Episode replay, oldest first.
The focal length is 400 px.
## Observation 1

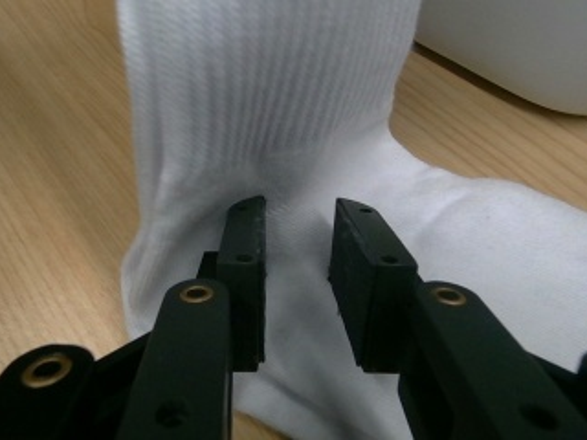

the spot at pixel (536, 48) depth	12.8 centimetres.
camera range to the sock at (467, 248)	10.2 centimetres.
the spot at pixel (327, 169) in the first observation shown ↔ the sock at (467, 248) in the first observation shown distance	4.0 centimetres.
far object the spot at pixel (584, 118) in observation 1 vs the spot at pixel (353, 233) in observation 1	The spot at pixel (584, 118) in observation 1.
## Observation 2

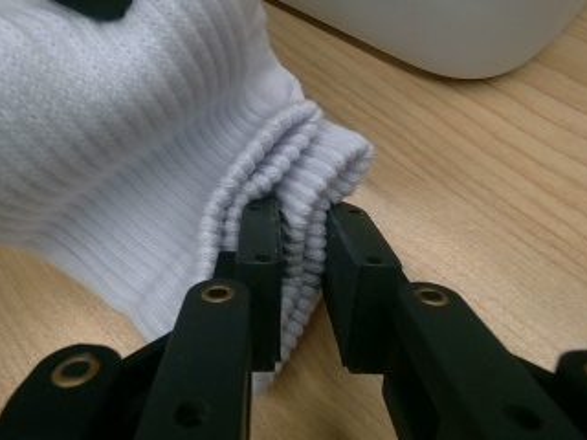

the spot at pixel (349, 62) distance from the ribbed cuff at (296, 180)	7.8 centimetres.
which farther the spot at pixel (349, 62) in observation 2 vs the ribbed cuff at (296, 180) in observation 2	The spot at pixel (349, 62) in observation 2.
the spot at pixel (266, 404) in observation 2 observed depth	10.3 centimetres.
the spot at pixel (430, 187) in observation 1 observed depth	11.2 centimetres.
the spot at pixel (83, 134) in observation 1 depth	13.6 centimetres.
